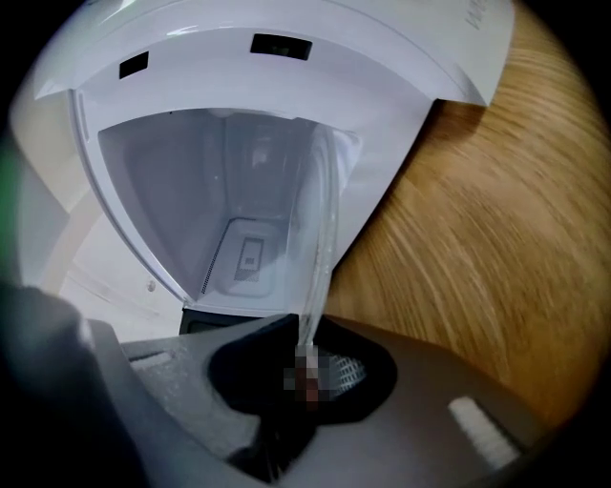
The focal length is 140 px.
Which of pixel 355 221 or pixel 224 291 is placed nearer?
pixel 355 221

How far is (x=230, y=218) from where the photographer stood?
0.363 m

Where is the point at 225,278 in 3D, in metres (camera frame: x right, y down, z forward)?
(-0.170, 0.078, 0.275)

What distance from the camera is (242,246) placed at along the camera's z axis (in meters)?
0.351

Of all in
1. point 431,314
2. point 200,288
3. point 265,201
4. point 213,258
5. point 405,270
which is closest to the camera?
point 431,314

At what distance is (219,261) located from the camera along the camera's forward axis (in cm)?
29.0

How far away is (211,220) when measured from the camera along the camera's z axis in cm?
27.8

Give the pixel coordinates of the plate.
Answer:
[322,218]

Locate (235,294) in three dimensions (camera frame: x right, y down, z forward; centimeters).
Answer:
(-14.2, 10.4, 26.1)

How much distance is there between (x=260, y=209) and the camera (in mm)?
369

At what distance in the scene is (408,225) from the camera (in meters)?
0.085

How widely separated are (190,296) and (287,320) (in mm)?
217

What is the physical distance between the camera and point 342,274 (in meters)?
0.162

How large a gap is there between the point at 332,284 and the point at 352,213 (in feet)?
0.371

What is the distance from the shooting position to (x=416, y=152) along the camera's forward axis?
0.076m

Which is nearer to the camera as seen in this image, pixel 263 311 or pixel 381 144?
pixel 381 144

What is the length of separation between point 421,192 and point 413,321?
8.2 cm

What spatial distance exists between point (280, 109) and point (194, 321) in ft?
1.082
